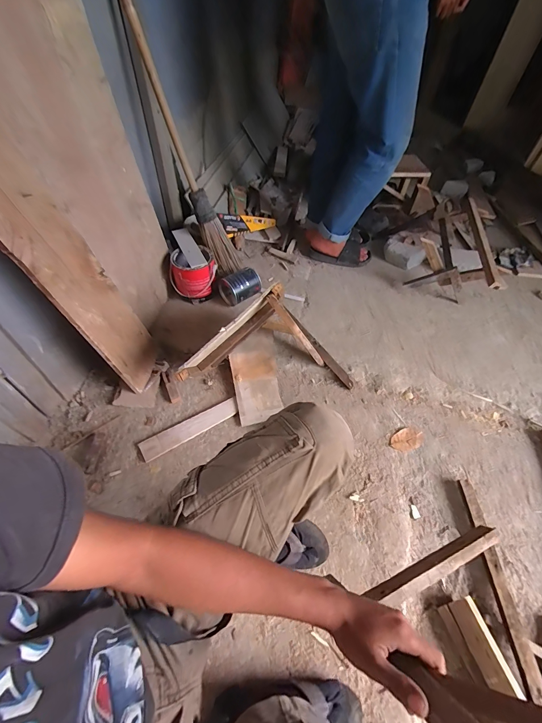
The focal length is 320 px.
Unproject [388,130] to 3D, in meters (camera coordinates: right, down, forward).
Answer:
(0.381, -0.749, 1.036)

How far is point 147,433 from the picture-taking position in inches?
36.76

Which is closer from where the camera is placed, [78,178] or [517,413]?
[78,178]

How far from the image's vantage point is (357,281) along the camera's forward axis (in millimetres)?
1327

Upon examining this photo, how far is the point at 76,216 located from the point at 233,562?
2.703 ft

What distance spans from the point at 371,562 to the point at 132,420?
745mm

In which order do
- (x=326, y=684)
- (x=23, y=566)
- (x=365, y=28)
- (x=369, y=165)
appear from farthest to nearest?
(x=369, y=165), (x=365, y=28), (x=326, y=684), (x=23, y=566)

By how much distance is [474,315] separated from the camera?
1246mm

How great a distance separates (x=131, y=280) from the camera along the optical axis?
40.14 inches

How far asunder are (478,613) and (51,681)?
2.672 feet

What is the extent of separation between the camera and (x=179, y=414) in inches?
38.61

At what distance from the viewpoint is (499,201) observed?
178.8cm

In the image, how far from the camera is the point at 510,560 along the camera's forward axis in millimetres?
779

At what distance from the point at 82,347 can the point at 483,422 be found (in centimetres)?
129.0

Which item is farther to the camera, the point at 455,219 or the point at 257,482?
the point at 455,219

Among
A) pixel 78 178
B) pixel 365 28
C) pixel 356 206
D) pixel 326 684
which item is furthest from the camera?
pixel 356 206

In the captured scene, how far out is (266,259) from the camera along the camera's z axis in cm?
141.3

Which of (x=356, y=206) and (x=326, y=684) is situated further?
(x=356, y=206)

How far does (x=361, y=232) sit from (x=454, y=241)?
0.47m

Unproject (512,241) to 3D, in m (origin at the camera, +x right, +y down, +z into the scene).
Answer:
(1.182, -0.585, 1.560)

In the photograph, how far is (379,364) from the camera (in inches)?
42.68

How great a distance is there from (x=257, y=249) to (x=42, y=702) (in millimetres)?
1445

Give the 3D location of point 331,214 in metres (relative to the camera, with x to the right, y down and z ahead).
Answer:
(0.251, -0.609, 1.324)
